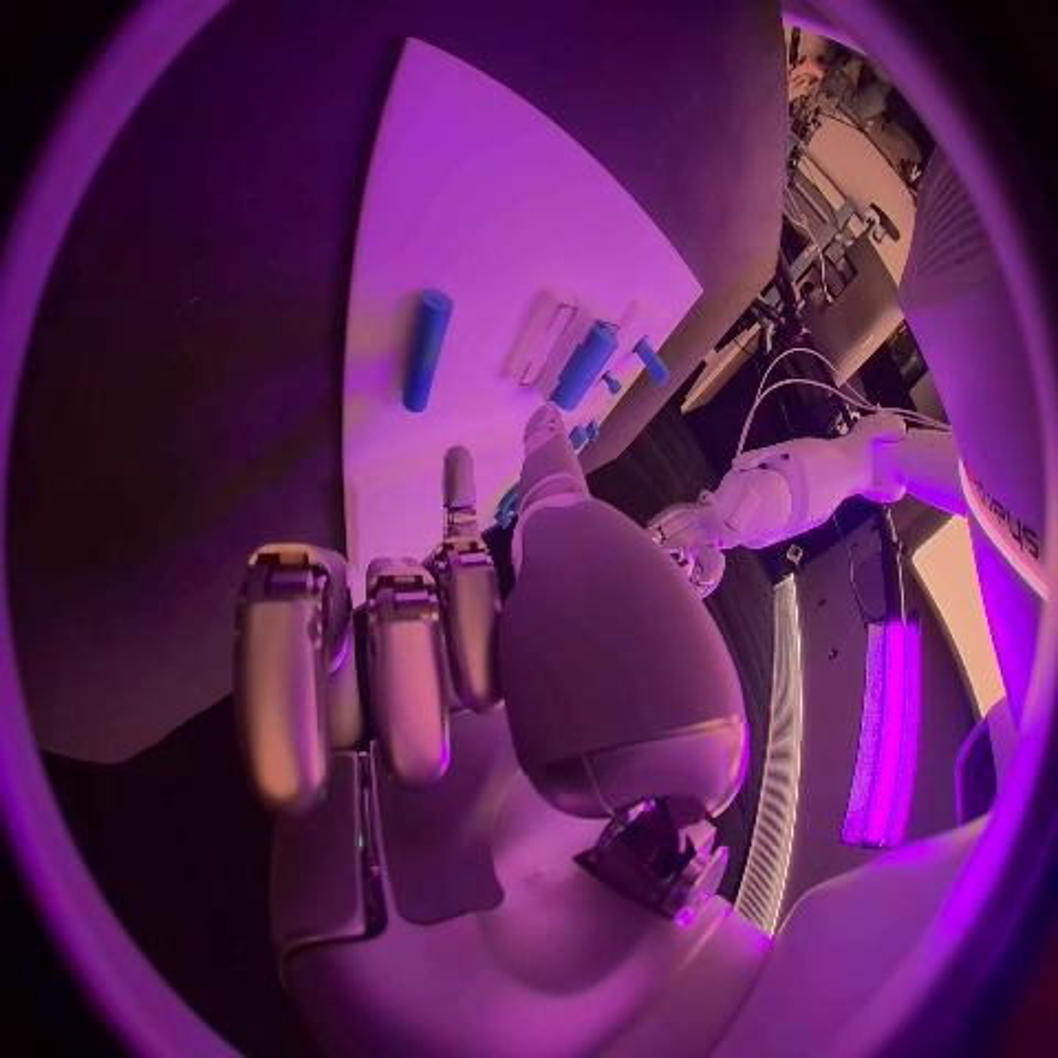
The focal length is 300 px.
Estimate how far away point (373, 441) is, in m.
0.156
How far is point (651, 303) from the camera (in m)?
0.233
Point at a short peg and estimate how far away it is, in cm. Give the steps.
Location: (426, 349)
Opposite edges: (408, 408), (438, 292)
Apparent span = √((438 - 408)² + (408 - 292)²) = 120 px
True span ≈ 4.7 cm
Depth = focal length · true span / apparent span = 300 · 4.7 / 120 = 11.8 cm
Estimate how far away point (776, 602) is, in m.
2.277
